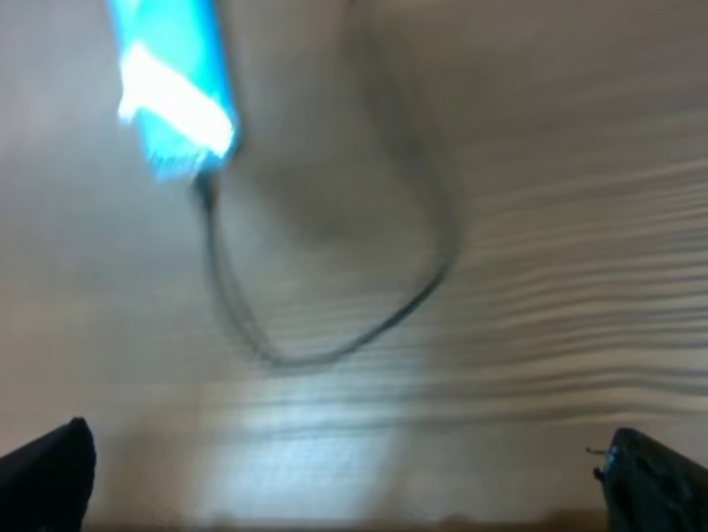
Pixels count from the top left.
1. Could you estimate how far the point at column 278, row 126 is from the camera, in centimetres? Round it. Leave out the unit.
35
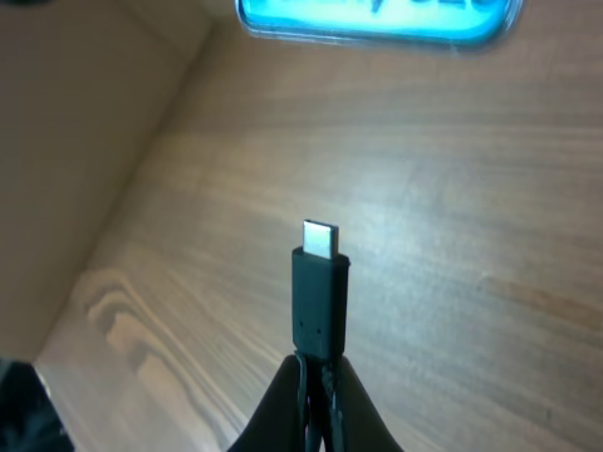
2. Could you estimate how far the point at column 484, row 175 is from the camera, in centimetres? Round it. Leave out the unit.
36
